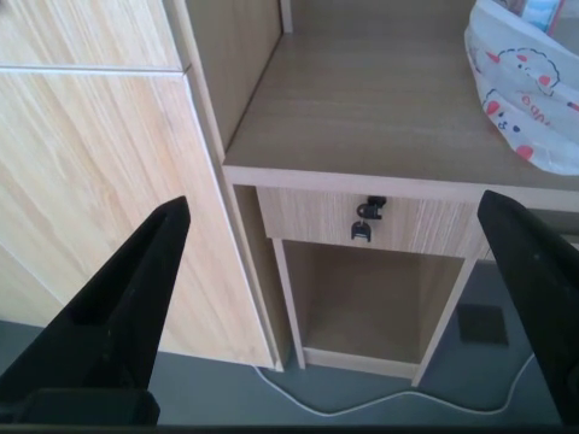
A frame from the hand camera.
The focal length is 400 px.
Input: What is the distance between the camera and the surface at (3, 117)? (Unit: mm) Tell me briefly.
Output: 458 mm, roughly.
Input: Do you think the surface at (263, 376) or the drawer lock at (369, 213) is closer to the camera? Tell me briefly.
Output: The drawer lock at (369, 213) is the nearer one.
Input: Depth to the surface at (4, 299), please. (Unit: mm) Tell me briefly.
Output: I'd say 910 mm.
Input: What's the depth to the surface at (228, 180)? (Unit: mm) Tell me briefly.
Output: 465 mm.
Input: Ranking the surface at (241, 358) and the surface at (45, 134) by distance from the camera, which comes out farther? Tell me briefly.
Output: The surface at (241, 358) is further.
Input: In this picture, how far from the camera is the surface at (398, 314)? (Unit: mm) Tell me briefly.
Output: Somewhere near 937 mm.
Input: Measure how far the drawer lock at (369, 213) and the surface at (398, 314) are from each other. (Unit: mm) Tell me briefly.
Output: ~551 mm
